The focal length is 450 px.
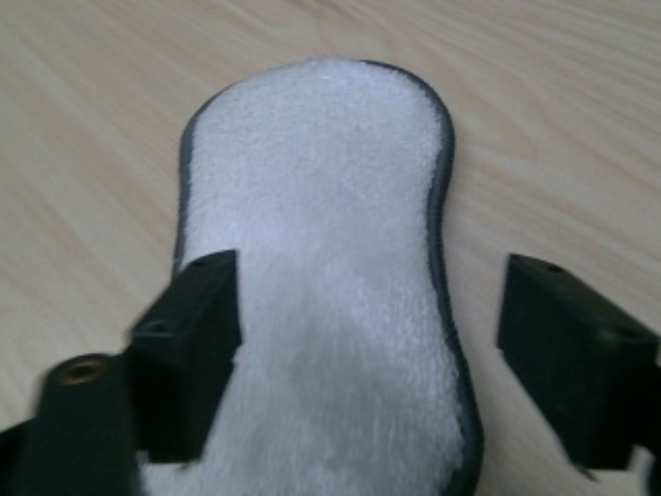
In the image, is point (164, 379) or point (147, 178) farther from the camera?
point (147, 178)

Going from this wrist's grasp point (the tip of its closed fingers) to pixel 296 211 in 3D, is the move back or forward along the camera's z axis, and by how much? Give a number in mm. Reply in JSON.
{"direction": "forward", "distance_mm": 43}

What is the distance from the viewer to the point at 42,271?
0.536 ft

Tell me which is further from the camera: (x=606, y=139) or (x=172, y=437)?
(x=606, y=139)

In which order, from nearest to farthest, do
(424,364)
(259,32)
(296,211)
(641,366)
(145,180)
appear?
(641,366) < (424,364) < (296,211) < (145,180) < (259,32)

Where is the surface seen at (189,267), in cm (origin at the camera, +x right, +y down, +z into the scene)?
(-2.8, 0.4, 8.8)

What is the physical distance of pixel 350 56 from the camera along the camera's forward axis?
191 mm

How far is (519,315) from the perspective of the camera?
0.291 ft

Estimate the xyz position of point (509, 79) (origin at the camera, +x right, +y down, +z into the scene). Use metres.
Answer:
(0.070, -0.066, 0.177)

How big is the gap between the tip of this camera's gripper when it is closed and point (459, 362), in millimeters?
44

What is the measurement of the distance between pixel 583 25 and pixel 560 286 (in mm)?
157

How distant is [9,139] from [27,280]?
0.238ft

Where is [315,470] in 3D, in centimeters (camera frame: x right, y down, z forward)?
(-0.4, 6.1, 12.2)

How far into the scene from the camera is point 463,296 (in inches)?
5.63

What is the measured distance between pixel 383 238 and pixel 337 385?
4.9 centimetres

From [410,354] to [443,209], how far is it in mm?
53

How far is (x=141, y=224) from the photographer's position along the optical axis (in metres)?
0.167

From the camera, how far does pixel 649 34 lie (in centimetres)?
17.9

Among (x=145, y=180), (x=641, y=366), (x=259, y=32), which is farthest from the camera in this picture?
(x=259, y=32)

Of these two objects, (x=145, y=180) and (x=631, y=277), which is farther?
(x=145, y=180)

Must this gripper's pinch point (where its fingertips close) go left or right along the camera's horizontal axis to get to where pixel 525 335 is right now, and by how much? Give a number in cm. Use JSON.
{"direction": "right", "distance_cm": 3.0}

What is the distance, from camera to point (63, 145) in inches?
7.40

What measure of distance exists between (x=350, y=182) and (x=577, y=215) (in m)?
0.077

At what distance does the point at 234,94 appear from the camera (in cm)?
18.2

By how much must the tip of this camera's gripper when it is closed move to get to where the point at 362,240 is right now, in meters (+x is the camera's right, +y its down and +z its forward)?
(0.003, -0.009, 0.035)

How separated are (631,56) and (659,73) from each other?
12 millimetres

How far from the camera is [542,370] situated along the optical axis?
8.1 centimetres
